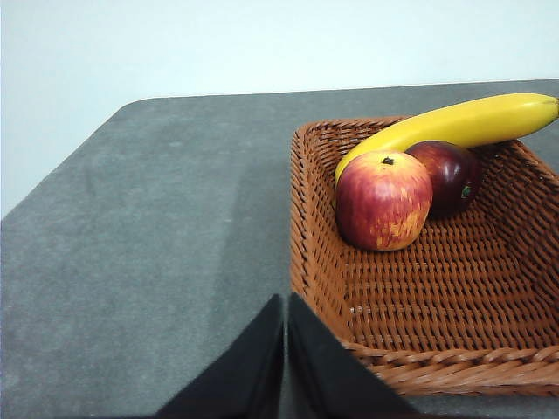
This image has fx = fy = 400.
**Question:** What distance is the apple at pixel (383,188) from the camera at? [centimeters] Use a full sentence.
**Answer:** The estimated depth of the apple at pixel (383,188) from the camera is 27cm.

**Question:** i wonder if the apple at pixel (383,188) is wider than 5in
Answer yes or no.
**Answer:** no

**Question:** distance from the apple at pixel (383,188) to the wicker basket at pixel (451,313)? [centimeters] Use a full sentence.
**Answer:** The distance from the apple at pixel (383,188) to the wicker basket at pixel (451,313) is 9cm.

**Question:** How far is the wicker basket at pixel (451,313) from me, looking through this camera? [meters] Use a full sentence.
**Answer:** The distance from the camera to the wicker basket at pixel (451,313) is 0.26m.

